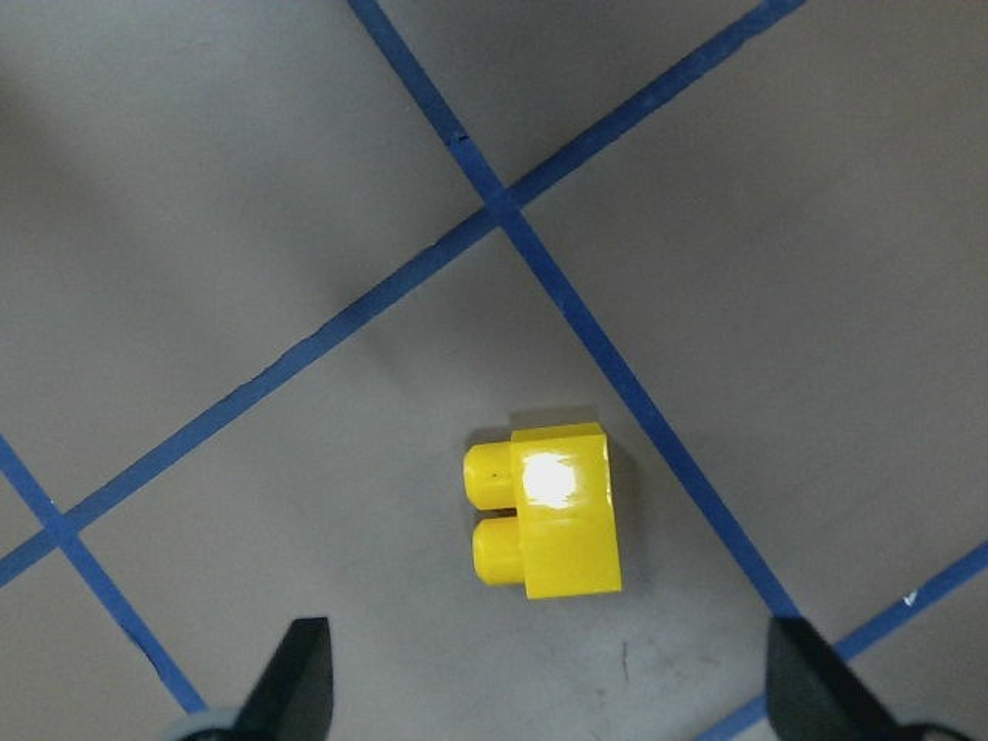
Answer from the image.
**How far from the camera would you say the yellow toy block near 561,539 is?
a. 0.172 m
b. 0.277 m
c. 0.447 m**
b

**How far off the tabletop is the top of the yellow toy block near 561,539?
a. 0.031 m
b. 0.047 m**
a

